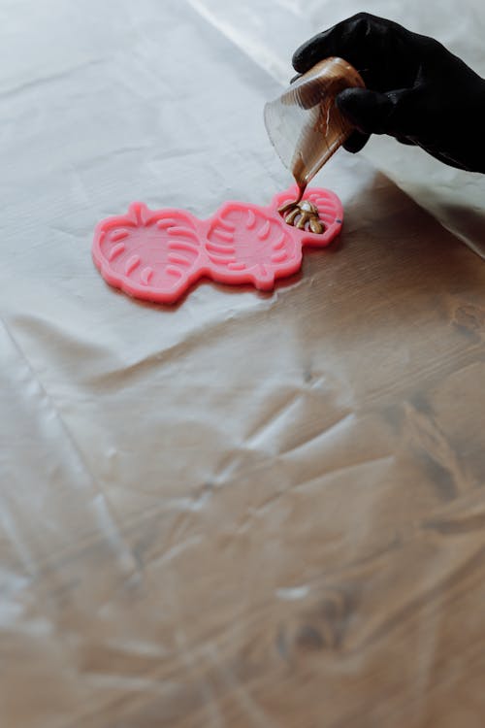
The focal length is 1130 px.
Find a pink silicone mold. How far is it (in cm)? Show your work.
Location: (207, 246)
Opposite edges: (94, 261), (340, 226)
Span in the image = √((340 - 94)² + (261 - 226)²) = 248 px
Actual span ≈ 16.7 cm
Distance from the camera = focal length × actual span / span in the image = 1130 × 16.7 / 248 = 76.1 cm
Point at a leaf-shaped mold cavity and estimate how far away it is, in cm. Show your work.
Location: (148, 252)
Opposite edges: (93, 245), (199, 258)
Span in the image = √((199 - 93)² + (258 - 245)²) = 107 px
Actual span ≈ 7.1 cm
Distance from the camera = focal length × actual span / span in the image = 1130 × 7.1 / 107 = 75.0 cm
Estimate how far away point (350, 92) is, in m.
0.720
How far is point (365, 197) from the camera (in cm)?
81.4
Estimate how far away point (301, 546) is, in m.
0.630
